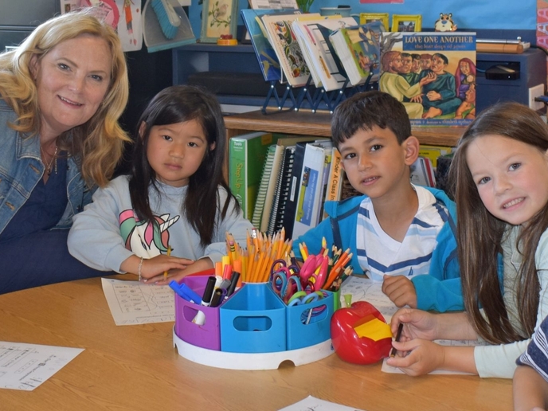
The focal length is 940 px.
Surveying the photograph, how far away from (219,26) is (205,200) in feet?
4.19

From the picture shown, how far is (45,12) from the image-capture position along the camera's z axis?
2853 mm

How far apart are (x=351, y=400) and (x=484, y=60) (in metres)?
1.77

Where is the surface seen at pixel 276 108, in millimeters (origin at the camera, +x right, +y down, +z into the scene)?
(8, -302, 2952)

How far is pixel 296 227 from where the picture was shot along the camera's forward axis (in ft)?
8.64

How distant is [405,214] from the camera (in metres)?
1.91

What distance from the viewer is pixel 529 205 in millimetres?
1445

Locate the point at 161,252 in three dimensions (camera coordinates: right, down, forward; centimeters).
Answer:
(-23, 10, 192)

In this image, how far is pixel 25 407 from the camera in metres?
1.11

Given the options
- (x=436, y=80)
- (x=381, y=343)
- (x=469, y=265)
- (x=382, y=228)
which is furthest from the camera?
(x=436, y=80)

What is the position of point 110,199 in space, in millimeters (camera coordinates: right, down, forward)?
(-346, -13, 1970)

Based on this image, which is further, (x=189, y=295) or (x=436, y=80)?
(x=436, y=80)

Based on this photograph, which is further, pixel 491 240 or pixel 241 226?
pixel 241 226

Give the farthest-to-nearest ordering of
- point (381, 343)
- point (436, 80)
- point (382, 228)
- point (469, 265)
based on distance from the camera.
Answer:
point (436, 80) > point (382, 228) > point (469, 265) > point (381, 343)

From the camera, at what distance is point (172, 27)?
9.83ft

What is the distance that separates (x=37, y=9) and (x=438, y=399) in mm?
2107

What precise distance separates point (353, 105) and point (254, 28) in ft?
2.74

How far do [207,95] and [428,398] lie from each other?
1.03 m

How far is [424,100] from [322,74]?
30 centimetres

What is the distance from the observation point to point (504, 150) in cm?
145

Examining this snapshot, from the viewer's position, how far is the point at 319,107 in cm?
290

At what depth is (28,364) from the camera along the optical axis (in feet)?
4.07

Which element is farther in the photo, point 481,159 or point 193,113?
point 193,113
